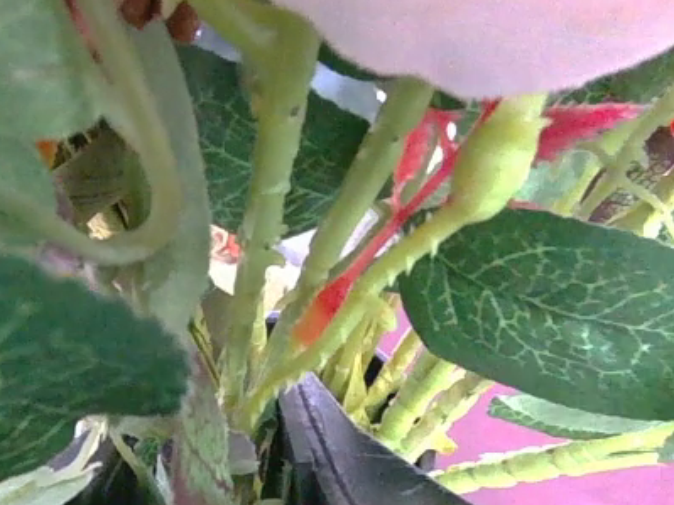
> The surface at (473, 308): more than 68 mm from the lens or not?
yes
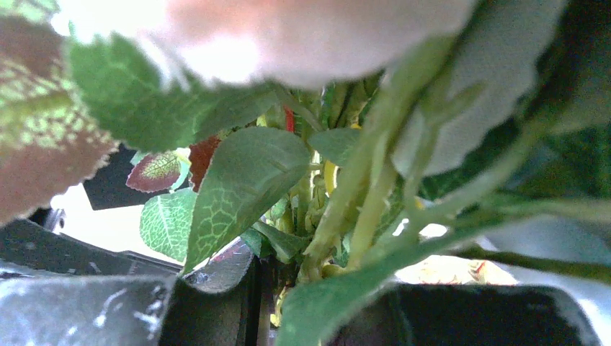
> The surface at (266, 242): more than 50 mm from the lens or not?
yes
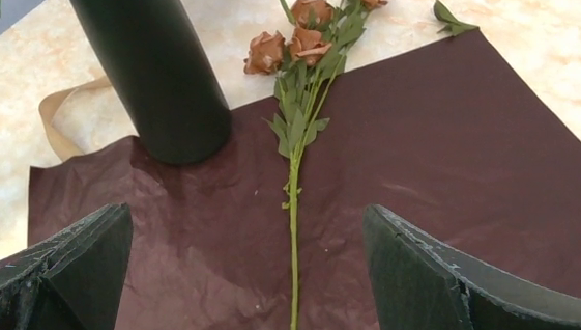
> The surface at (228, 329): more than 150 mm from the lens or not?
yes
